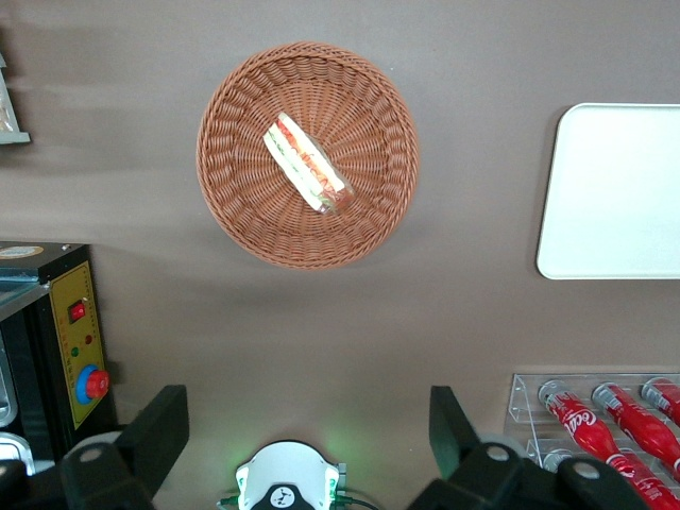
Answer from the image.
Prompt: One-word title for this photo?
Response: Lunch

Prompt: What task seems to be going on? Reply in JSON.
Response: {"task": "robot handling food and drink items on a table"}

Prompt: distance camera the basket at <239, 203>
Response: 59.3 cm

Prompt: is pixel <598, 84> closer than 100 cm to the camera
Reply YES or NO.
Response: YES

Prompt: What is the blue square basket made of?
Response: The basket is not blue or square; it is round, brown and looks like woven wicker.

